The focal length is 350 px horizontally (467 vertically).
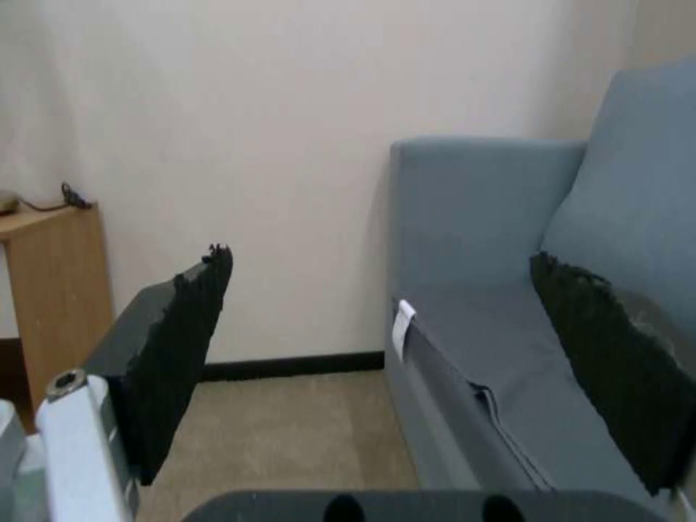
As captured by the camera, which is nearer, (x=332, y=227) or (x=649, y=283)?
(x=649, y=283)

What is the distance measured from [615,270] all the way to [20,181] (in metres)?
1.468

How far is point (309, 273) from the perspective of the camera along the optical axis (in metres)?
1.113

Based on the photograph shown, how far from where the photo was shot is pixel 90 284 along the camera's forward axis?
920 millimetres

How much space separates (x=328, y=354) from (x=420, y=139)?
588 mm

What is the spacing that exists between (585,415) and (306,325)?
81.2 centimetres

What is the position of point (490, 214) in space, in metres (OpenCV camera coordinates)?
(0.390, -0.097, 0.970)

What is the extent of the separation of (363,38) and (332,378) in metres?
0.787

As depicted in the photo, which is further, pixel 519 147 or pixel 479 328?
pixel 519 147

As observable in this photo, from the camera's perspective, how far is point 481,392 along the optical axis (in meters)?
0.504

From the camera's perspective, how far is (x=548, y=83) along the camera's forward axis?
1.103m

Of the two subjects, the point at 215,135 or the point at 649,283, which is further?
the point at 215,135

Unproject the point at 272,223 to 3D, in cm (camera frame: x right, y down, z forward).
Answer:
(-23.2, -8.6, 106.8)

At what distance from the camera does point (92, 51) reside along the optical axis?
92.2cm

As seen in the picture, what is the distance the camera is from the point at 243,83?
0.988 metres

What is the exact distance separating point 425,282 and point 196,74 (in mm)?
765

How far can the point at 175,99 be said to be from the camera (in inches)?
38.17

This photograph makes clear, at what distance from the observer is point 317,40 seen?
3.261ft

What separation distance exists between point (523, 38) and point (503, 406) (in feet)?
3.091

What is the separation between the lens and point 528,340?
25.65 inches

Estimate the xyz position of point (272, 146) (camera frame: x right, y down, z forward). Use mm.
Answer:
(-221, -252, 1029)
